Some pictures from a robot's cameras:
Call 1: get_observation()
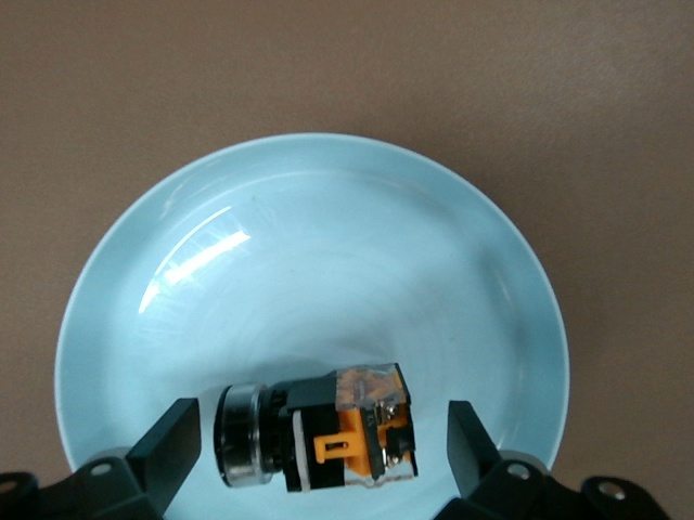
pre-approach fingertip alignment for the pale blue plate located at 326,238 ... right by 1 mm, up by 72 mm
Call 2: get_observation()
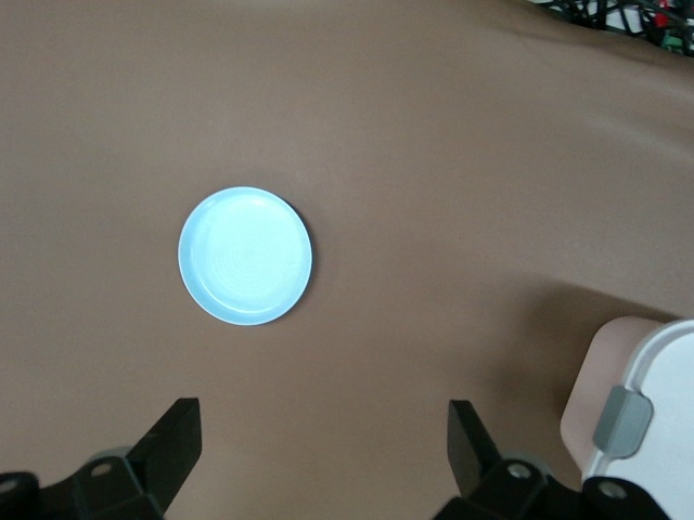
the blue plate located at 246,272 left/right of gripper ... left
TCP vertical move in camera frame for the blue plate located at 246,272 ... up
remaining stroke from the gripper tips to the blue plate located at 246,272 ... 413 mm
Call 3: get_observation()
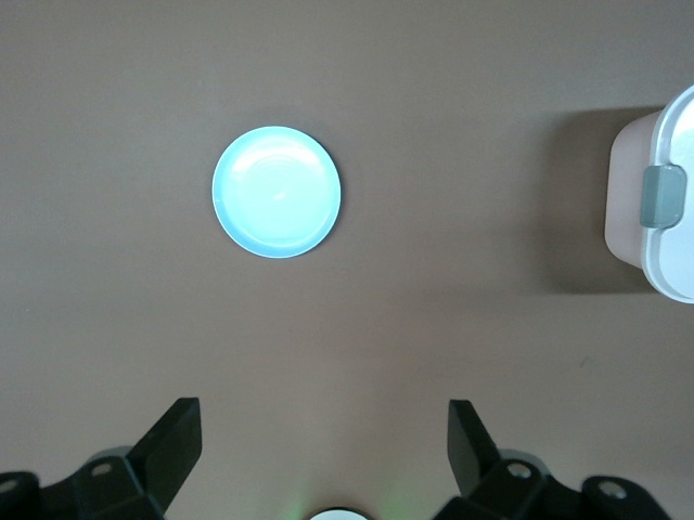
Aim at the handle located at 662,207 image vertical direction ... up
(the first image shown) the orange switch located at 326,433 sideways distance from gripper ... right by 2 mm
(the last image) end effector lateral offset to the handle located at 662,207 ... right by 334 mm
